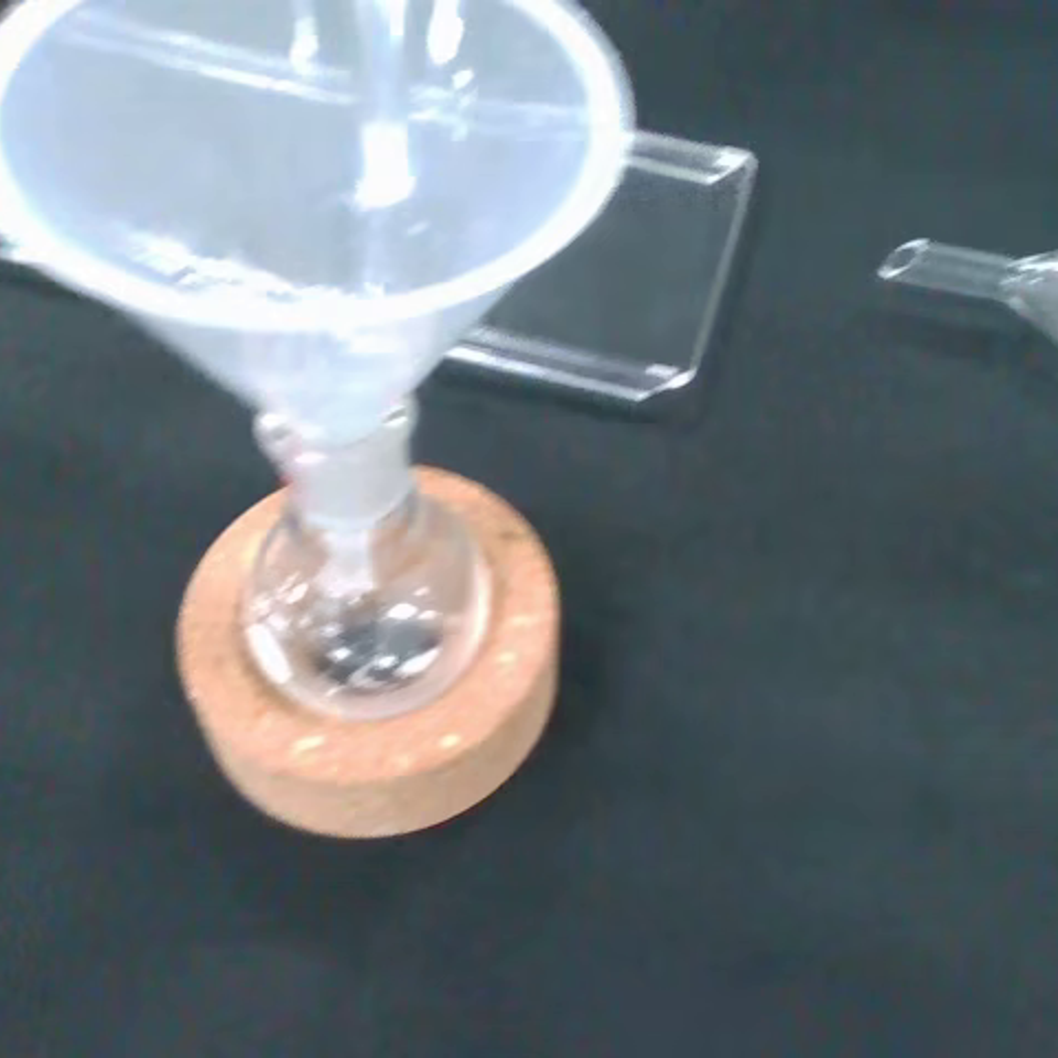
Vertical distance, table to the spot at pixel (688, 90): 0 millimeters
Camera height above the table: 277 millimeters
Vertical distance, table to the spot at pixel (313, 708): 30 millimeters
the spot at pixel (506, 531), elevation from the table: 30 millimeters
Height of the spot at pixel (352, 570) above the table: 58 millimeters
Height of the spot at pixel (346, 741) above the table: 29 millimeters
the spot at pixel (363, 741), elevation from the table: 29 millimeters
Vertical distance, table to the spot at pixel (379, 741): 29 millimeters
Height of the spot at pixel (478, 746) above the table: 26 millimeters
